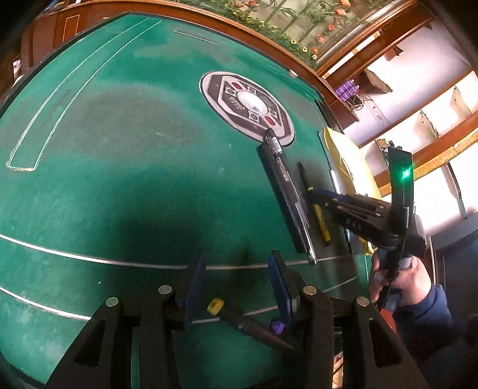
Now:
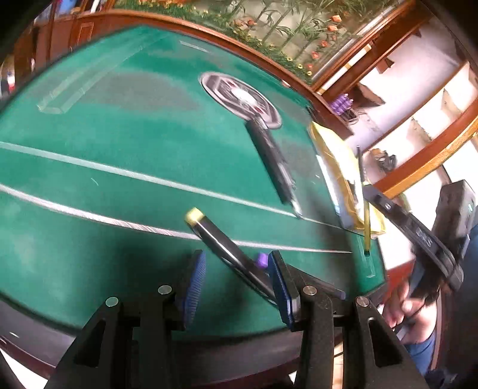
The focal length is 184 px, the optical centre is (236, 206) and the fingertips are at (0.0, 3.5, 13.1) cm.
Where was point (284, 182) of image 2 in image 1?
[302, 229]
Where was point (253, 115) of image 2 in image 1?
[265, 131]
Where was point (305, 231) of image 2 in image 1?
[319, 275]
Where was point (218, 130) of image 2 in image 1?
[226, 168]
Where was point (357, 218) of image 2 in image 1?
[366, 247]
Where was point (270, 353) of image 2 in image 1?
out of view
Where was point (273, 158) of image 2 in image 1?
[290, 197]
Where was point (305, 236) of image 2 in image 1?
[320, 280]
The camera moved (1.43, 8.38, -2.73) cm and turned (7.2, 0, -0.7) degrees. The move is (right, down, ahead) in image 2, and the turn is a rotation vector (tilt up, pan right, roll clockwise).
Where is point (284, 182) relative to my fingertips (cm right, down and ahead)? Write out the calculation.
In image 1: (302, 229)
Lens distortion: small
With the camera's turn undone = (302, 229) rotated by (-7.2, 0, 0.7) degrees = (303, 254)
Disparity in y = 254 - 182 = 72 px
Pixels from centre = 254 - 206 = 48 px
Depth = (focal length · move down - pixels from centre · move ahead) / disparity = (184 · 8.38 - 48 · (-2.73)) / 72 = (1541.92 - (-131.04)) / 72 = 1672.96 / 72 = 23.2 cm
Right of the camera ≈ 6.3 cm
Down from the camera ≈ -3.1 cm
Offset = (right, down, depth) - fingertips = (6.3, -3.1, 23.2) - (0.0, 3.5, 13.1) = (6.3, -6.6, 10.1) cm
Between the fingers? no
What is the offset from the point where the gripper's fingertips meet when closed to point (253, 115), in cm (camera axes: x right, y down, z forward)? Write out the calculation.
In image 1: (265, 131)
Lens distortion: too large to triangulate
Depth by eye ≈ 30.6 cm
Right of the camera ≈ 3.2 cm
Down from the camera ≈ -16.6 cm
Offset = (right, down, depth) - fingertips = (3.2, -16.6, 30.6) - (0.0, 3.5, 13.1) = (3.2, -20.1, 17.5) cm
Between the fingers? no
